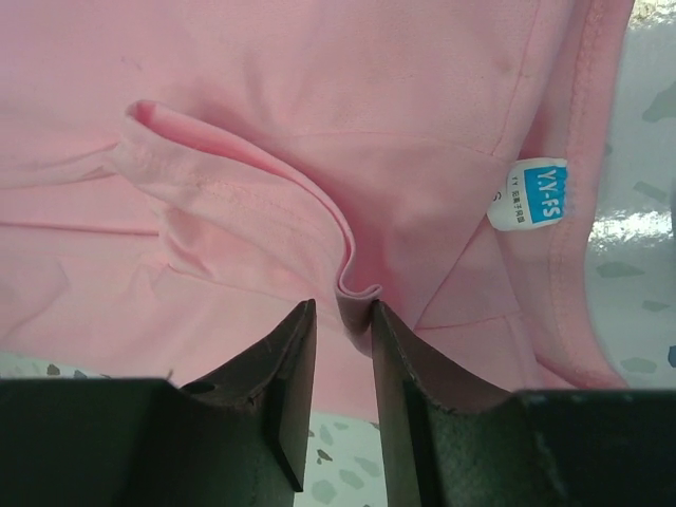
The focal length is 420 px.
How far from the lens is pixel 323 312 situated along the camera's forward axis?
0.20 metres

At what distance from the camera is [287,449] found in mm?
80

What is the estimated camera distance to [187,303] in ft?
0.79

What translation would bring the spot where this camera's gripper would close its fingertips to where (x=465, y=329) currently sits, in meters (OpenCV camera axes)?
(0.051, 0.011, 0.025)

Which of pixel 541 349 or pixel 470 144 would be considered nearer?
pixel 470 144

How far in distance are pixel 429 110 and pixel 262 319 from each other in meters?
0.13

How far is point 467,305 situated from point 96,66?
0.22 meters

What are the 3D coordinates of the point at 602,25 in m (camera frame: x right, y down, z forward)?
(0.083, -0.075, 0.132)

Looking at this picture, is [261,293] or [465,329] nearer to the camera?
[465,329]

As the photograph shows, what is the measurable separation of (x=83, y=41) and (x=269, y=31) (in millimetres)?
112

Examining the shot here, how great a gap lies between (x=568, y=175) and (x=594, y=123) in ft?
0.06

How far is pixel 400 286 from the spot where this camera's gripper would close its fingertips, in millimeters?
36

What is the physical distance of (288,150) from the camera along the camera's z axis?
0.18 metres

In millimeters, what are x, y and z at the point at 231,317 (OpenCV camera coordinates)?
(-63, 31, 227)

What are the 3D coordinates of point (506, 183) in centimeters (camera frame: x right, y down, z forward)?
(6.0, -2.9, 15.5)

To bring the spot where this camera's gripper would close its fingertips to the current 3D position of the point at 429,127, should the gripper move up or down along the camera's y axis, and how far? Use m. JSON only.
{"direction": "up", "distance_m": 0.067}

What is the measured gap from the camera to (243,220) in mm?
183

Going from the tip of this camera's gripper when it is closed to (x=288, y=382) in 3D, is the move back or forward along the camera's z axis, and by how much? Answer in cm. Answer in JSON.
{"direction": "back", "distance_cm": 6.7}

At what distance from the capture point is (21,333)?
0.33 metres

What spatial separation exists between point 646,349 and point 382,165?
4.92 inches

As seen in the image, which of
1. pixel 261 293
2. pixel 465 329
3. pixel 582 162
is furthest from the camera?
pixel 261 293

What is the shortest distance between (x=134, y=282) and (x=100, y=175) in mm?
66

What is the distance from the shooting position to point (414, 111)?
15.6 centimetres

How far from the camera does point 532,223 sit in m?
0.16

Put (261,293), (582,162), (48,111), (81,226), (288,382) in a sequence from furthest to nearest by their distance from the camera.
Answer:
(81,226), (48,111), (261,293), (582,162), (288,382)

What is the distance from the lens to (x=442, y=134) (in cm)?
15.2

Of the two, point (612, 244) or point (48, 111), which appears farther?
point (48, 111)
